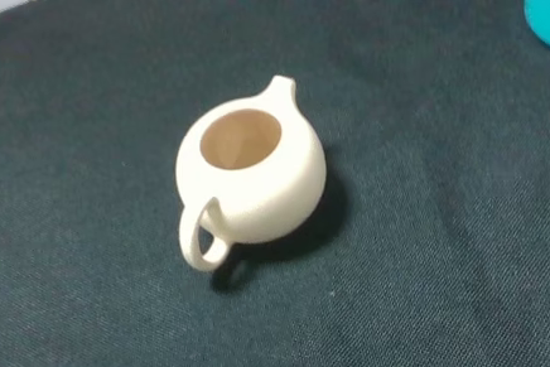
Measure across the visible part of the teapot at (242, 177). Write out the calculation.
Real size ~ 8.6 cm
Edges: (209, 110), (274, 240)
Size in pixels = sqrt((274 - 209)**2 + (240 - 110)**2) = 145 px
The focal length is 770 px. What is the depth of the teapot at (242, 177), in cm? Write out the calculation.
Distance = focal length * real size / size in pixels = 770 * 8.6 / 145 = 45.7 cm
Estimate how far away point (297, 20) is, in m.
0.57
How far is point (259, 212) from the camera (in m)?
0.42
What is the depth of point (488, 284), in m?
0.42
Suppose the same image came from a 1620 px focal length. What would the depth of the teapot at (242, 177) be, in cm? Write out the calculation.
Distance = focal length * real size / size in pixels = 1620 * 8.6 / 145 = 96.1 cm
